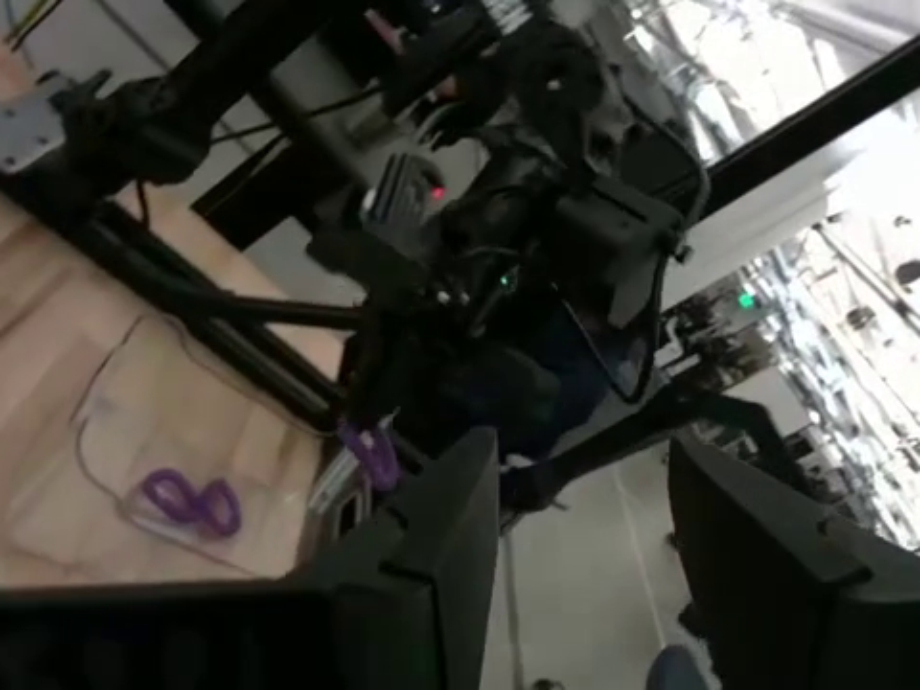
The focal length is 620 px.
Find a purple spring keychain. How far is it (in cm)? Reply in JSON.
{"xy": [192, 506], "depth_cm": 55.0}
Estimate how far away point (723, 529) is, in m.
0.082
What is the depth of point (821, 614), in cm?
6.1
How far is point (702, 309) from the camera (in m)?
4.465
